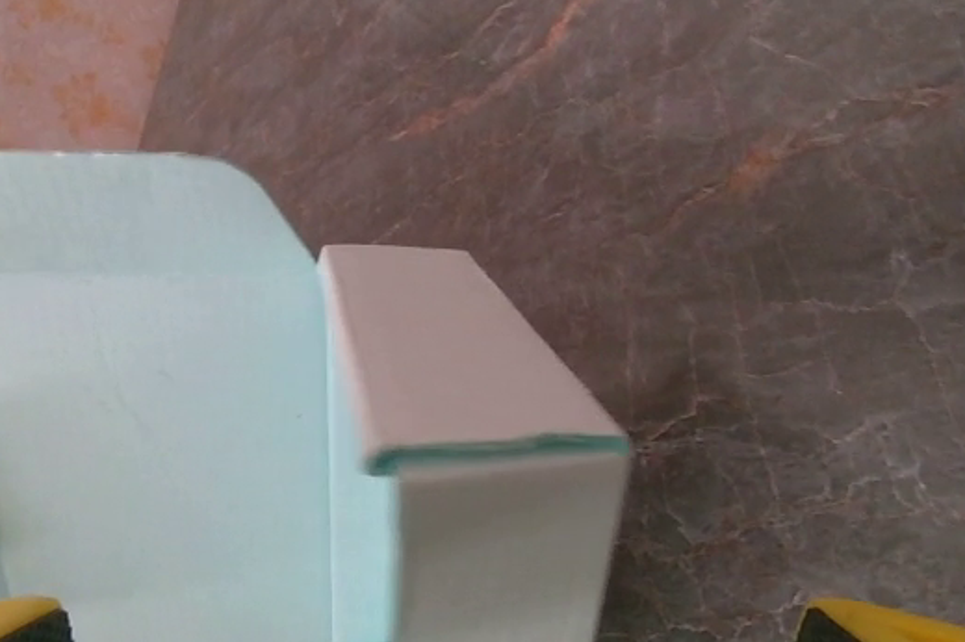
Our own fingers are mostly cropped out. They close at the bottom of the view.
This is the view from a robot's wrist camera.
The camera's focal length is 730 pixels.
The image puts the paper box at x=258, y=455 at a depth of 21.6 centimetres.
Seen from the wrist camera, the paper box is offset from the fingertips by 5.1 centimetres left.
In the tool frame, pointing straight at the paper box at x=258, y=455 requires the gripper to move down.
